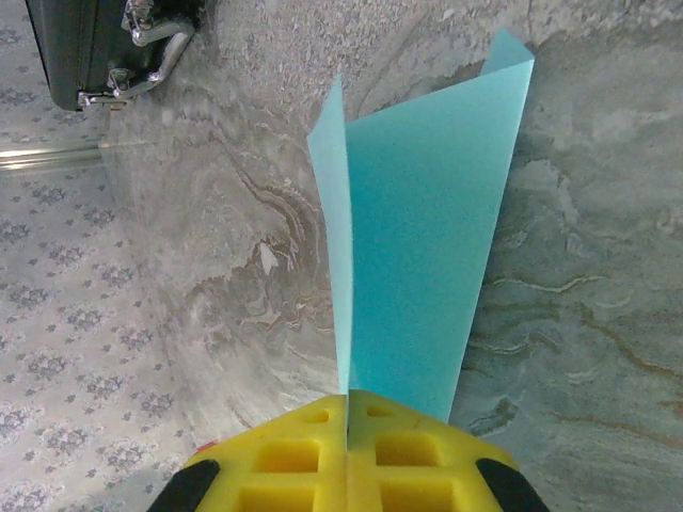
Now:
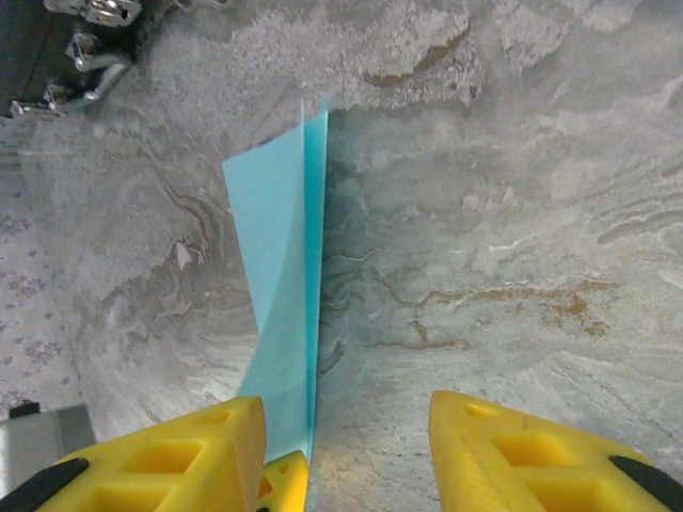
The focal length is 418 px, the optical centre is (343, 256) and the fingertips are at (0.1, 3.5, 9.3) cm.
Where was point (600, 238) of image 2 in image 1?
out of view
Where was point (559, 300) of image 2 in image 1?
out of view
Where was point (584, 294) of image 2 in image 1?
out of view
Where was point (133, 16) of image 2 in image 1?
out of view
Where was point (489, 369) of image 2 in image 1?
out of view
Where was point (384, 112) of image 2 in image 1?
[631, 36]
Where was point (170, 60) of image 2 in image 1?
[239, 17]
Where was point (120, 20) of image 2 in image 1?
out of view
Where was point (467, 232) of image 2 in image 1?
out of view
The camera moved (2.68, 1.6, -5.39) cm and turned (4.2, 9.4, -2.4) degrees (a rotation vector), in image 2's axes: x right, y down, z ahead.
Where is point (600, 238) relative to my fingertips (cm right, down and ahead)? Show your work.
Same point in image 1: out of view, so can't triangulate
Depth by eye ≈ 10.0 cm
Right of the camera = (x - centre x) × depth / focal length = (600 - 343) × 10.0 / 418 = 6.1 cm
Down from the camera = (y - centre y) × depth / focal length = (238 - 256) × 10.0 / 418 = -0.4 cm
From the fingertips = (right, down, depth) - fingertips = (6.1, -0.4, 10.0) - (0.1, 3.5, 9.3) = (6.0, -3.9, 0.7) cm
Would closing now pinch that exact spot? no
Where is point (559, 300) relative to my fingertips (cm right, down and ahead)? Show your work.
Same point in image 1: out of view, so can't triangulate
Depth by eye ≈ 10.9 cm
Right of the camera = (x - centre x) × depth / focal length = (559 - 343) × 10.9 / 418 = 5.6 cm
Down from the camera = (y - centre y) × depth / focal length = (300 - 256) × 10.9 / 418 = 1.1 cm
From the fingertips = (right, down, depth) - fingertips = (5.6, 1.1, 10.9) - (0.1, 3.5, 9.3) = (5.5, -2.4, 1.6) cm
Would closing now pinch that exact spot? no
